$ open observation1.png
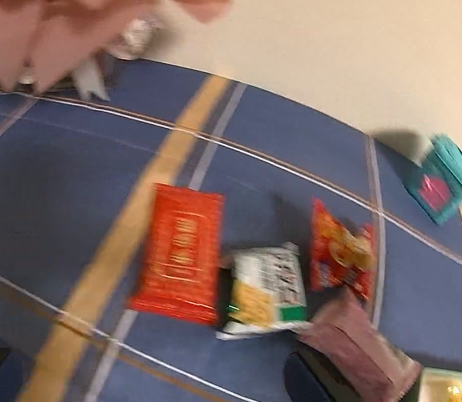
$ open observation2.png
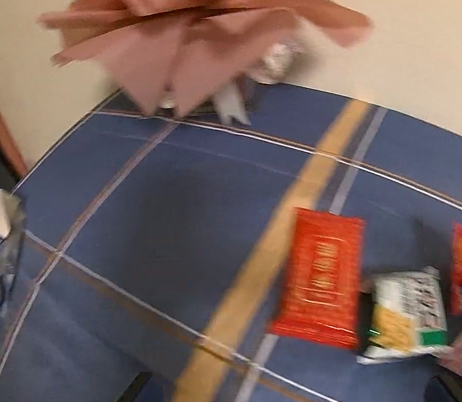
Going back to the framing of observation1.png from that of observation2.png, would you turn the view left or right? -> right
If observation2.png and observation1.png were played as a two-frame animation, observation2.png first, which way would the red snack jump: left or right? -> left
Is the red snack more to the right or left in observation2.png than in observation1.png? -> right
